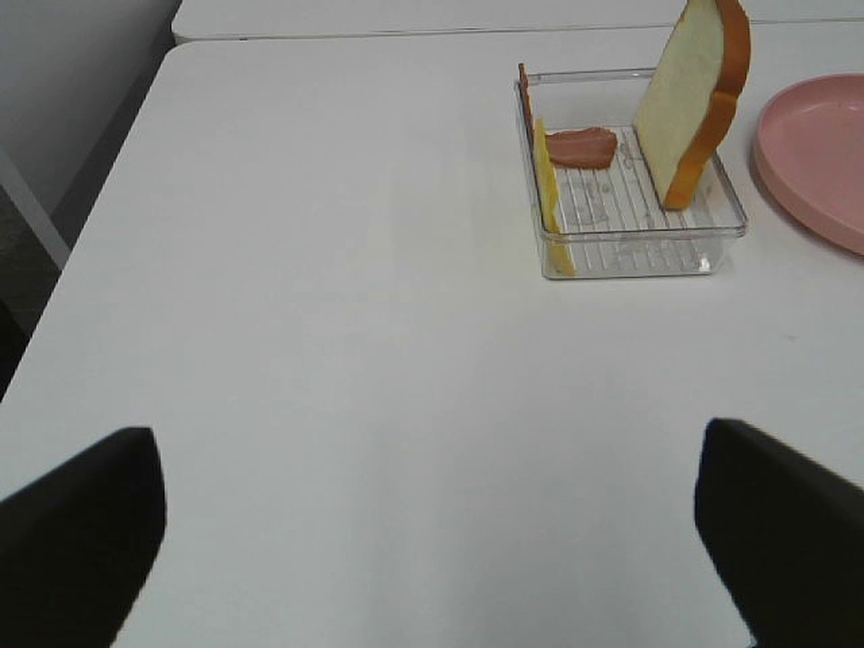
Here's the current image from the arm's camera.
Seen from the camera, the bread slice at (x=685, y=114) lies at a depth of 47.7 centimeters.
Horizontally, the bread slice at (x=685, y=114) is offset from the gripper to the right.
